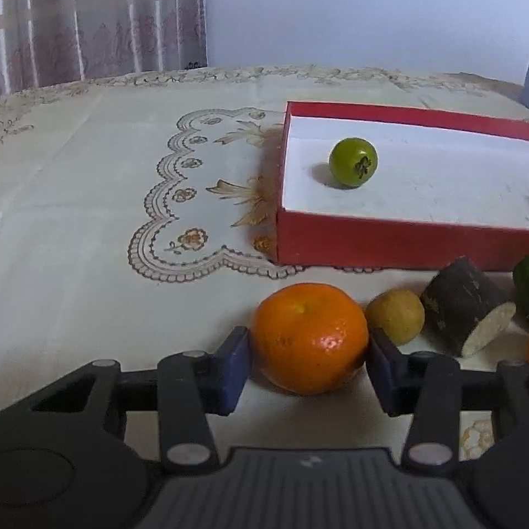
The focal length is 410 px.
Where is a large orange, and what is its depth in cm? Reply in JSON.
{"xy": [311, 336], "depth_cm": 13.5}
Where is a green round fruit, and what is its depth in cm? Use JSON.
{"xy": [352, 162], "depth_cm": 27.8}
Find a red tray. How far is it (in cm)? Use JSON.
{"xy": [477, 245], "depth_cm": 21.1}
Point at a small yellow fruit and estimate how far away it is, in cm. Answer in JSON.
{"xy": [397, 315], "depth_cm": 17.2}
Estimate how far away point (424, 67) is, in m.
1.116
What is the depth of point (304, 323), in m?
0.137
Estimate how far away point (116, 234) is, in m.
0.238
